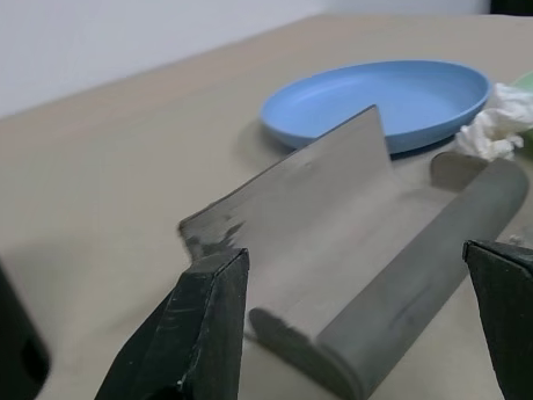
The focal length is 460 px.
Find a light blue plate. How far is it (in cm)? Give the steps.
Position in the image: (423, 97)
Edge pixels: (263, 106), (482, 106)
Span in pixels = 482 - 263 = 219 px
Real span ≈ 17.5 cm
Depth = focal length × real span / span in pixels = 460 × 17.5 / 219 = 36.8 cm
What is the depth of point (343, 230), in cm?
25.0
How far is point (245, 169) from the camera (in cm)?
33.0
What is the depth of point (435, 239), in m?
0.191
